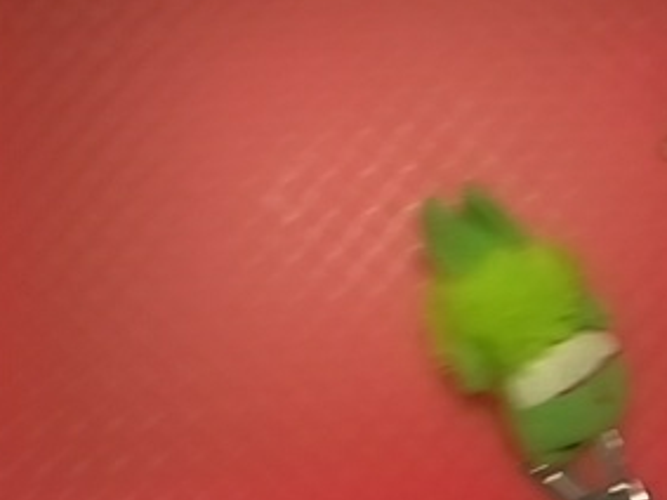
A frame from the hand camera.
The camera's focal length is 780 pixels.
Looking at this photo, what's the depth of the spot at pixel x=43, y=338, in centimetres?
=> It's roughly 24.2 centimetres from the lens.
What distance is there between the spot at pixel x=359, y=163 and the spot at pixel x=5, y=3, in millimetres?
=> Looks like 123 millimetres.
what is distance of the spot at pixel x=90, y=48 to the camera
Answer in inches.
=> Its depth is about 10.0 inches.
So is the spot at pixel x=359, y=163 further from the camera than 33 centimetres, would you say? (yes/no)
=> no
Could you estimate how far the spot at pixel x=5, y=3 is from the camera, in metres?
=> Depth: 0.259 metres.
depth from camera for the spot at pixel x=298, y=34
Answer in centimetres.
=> Close to 24.6 centimetres.
